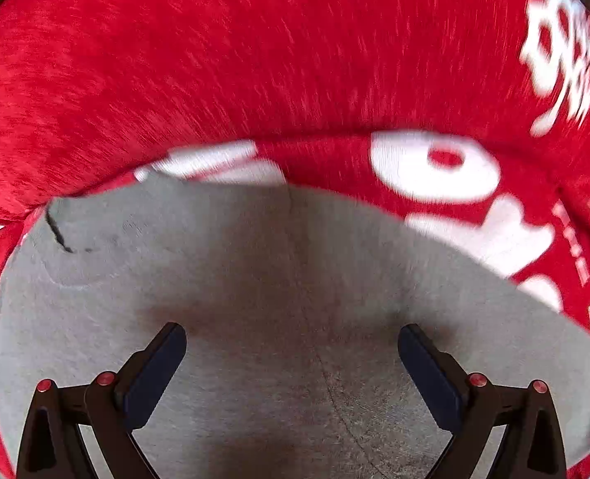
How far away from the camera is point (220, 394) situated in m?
0.100

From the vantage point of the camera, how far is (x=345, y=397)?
9.9 centimetres

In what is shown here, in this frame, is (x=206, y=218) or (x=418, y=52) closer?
(x=418, y=52)

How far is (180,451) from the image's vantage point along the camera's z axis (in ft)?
0.282

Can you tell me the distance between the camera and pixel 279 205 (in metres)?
0.137

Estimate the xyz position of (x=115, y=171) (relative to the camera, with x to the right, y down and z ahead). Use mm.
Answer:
(-133, -53, 151)

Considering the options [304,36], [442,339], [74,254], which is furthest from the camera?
[74,254]

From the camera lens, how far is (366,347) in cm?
10.9

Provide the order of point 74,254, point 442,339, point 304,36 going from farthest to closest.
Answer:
point 74,254 → point 442,339 → point 304,36

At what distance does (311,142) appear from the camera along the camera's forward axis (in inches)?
6.06

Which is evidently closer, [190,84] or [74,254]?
[190,84]

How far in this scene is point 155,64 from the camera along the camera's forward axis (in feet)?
0.282

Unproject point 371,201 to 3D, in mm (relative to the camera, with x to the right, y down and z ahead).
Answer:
(44, -22, 140)

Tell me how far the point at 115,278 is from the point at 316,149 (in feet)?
0.480

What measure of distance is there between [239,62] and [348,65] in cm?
5.2

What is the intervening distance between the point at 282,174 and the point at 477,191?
143 millimetres

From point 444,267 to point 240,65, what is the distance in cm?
14.7

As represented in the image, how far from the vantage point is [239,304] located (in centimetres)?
11.6

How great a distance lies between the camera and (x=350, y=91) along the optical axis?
0.118 m

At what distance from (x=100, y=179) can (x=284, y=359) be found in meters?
0.187

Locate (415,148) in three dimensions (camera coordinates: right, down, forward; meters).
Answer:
(0.081, -0.061, 0.149)

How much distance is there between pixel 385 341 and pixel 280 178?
4.13 inches

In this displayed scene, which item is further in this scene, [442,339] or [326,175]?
[326,175]
